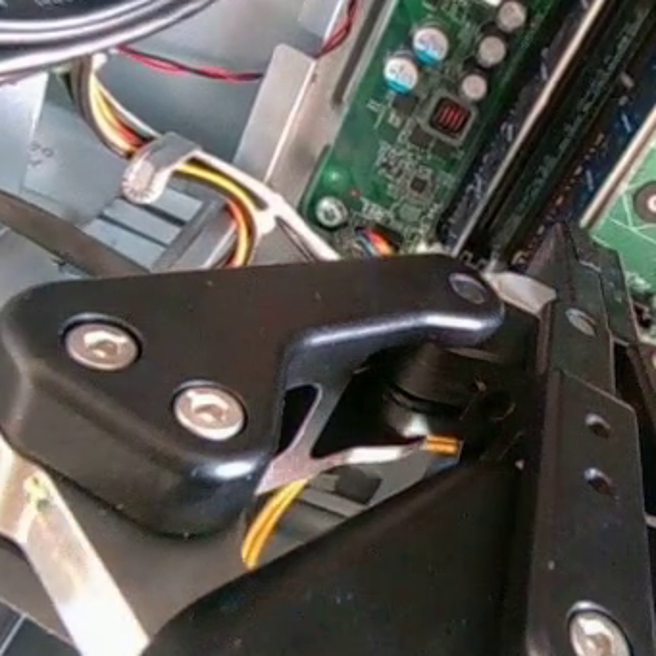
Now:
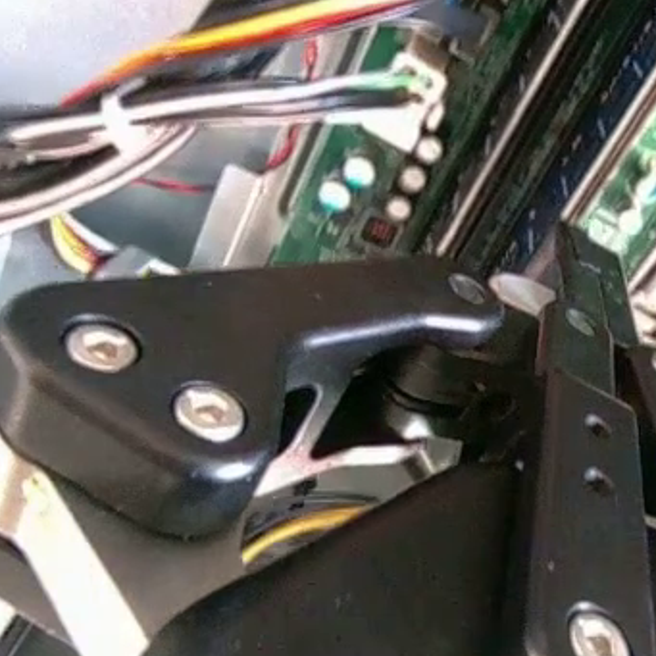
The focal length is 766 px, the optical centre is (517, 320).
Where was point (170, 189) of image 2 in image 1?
[214, 78]
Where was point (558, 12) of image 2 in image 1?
out of view
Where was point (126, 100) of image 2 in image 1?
out of view
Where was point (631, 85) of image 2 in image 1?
out of view
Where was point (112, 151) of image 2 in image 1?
out of view
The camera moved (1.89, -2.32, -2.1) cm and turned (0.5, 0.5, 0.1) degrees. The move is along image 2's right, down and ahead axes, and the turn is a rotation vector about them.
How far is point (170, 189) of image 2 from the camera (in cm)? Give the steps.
Match in image 1: (214, 78)
Lens distortion: small
Without the rotation = (214, 78) rotated by (-0.5, -0.5, -0.1) degrees = (207, 85)
Disparity in y = 85 - 189 = -104 px
Pixels from centre = 85 - 320 = -235 px
Depth = (focal length × move down - pixels from centre × move ahead) / disparity = (766 × (-2.32) - (-235) × (-2.1)) / (-104) = (-1777.12 - 493.5) / (-104) = -2270.62 / (-104) = 21.8 cm
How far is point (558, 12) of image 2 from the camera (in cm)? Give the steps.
Match in image 1: out of view, so can't triangulate
Depth ≈ 16.5 cm
